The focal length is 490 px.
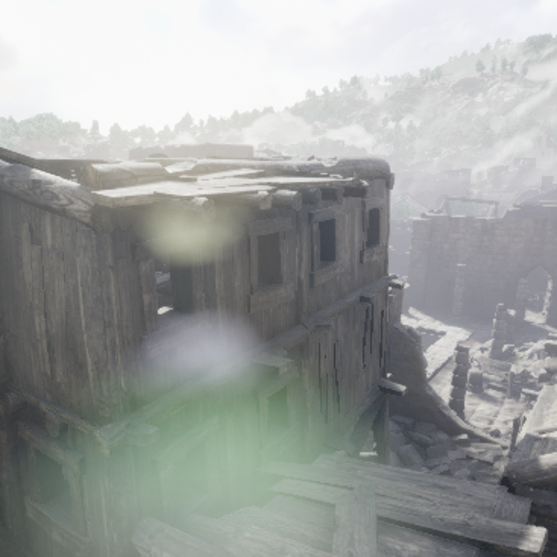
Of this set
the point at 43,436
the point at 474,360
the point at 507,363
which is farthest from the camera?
the point at 507,363

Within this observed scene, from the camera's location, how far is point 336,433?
10942mm

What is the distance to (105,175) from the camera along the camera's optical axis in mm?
5099

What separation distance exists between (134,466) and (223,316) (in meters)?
2.48

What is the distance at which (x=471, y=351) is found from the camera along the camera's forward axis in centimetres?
2985

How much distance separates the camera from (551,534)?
38.5ft

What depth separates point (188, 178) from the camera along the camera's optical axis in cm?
569

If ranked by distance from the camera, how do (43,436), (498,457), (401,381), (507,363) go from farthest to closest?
1. (507,363)
2. (401,381)
3. (498,457)
4. (43,436)

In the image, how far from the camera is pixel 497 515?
642 cm

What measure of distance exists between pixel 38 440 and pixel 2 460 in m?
1.07

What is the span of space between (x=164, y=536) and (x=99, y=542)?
3.43ft

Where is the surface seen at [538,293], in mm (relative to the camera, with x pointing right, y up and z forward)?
(19182, -1193, 40817)

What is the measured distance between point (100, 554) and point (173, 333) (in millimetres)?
3032

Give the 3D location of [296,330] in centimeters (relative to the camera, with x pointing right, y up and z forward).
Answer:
(27, -94, 902)

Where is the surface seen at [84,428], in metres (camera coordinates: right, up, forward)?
(-2.33, -1.80, 5.48)

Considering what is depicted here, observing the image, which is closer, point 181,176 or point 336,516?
point 181,176

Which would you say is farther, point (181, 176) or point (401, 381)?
point (401, 381)

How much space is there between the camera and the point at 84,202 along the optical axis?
4.98 meters

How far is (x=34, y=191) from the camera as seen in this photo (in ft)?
17.8

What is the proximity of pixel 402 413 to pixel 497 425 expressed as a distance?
450 cm

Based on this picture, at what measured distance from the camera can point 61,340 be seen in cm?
547

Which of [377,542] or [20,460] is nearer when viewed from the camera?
[377,542]

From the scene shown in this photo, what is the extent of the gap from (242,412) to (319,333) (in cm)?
275
